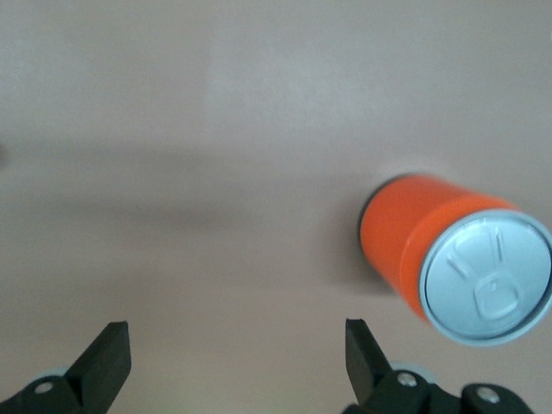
> Is the grey lid at (494, 278) less than 8 in from where the fingers end? Answer yes or no.
no
